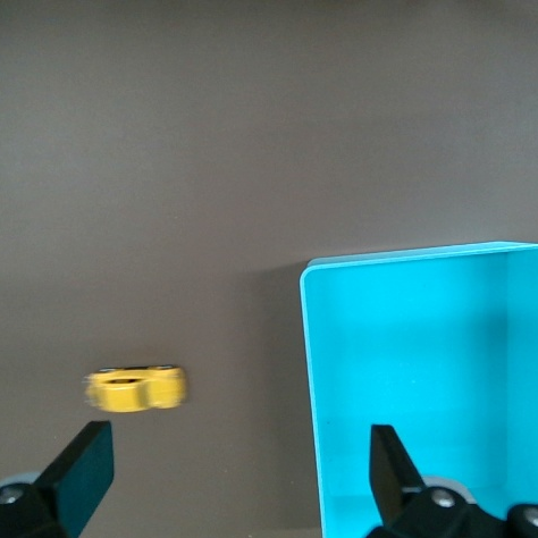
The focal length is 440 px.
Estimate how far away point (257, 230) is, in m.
0.481
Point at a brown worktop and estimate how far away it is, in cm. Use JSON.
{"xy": [193, 136], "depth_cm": 46.5}
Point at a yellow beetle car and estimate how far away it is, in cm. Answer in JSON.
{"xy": [136, 389], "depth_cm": 49.9}
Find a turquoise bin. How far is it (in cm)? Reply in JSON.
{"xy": [436, 376], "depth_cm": 50.4}
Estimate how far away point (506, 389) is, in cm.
50.3
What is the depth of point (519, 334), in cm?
47.1
